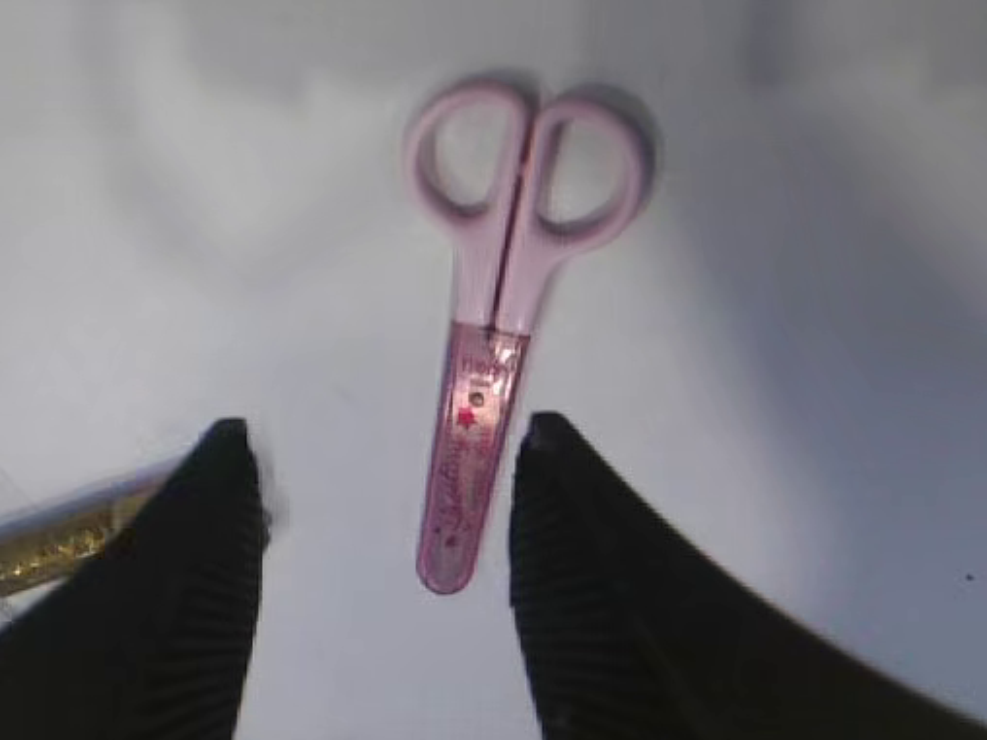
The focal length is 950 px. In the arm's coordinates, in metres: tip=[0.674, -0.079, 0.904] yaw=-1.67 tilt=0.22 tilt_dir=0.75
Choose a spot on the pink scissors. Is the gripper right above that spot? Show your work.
Pink scissors: pixel (500, 340)
Where the gripper would land: (444, 231)
Gap right in the image ≈ 0.014 m
Gap up in the image ≈ -0.025 m
Image right, in the arm's axes = (cos(yaw), sin(yaw)) = (cos(-1.67), sin(-1.67)) = (-0.099, -0.995)
Image up, in the arm's axes = (-sin(yaw), cos(yaw)) = (0.995, -0.099)
Move = gap right × image right + gap up × image up = 0.014 × (-0.099, -0.995) + (-0.025) × (0.995, -0.099) = (-0.026, -0.011) m
New position = tip + move = (0.674, -0.079) + (-0.026, -0.011) = (0.648, -0.090) m
Length of the move = √((-0.026)² + (-0.011)²) = 0.028 m
Lined up (within 0.02 m)? 0.028 ≥ 0.02, so no
